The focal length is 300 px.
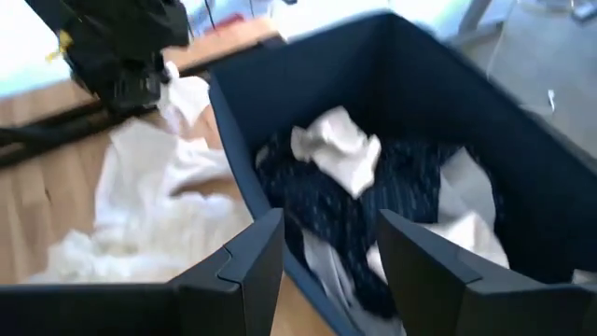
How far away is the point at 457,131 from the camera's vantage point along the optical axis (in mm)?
374

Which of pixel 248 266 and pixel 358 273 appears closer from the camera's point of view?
pixel 248 266

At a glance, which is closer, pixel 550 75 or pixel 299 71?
pixel 299 71

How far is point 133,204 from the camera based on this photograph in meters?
0.517

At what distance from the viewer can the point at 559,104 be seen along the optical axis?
178.0 cm

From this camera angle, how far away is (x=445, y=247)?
0.074 m

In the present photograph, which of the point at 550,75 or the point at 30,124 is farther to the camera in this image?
the point at 550,75

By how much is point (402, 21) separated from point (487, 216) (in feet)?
0.845

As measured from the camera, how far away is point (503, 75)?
1881mm

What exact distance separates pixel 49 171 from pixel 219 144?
308 mm

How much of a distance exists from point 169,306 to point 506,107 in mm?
371

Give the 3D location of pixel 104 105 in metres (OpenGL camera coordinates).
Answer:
(-0.399, 0.127, -0.603)

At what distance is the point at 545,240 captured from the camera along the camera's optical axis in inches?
12.54

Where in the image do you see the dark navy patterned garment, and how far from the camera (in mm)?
(409, 177), 334 mm

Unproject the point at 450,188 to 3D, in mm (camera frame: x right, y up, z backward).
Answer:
(158, -20, -323)

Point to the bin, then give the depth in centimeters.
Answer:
(409, 64), 40.0 centimeters

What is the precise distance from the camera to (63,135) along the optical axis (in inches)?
22.27

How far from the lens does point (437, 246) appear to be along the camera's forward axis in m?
0.074

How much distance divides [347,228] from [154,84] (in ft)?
1.049
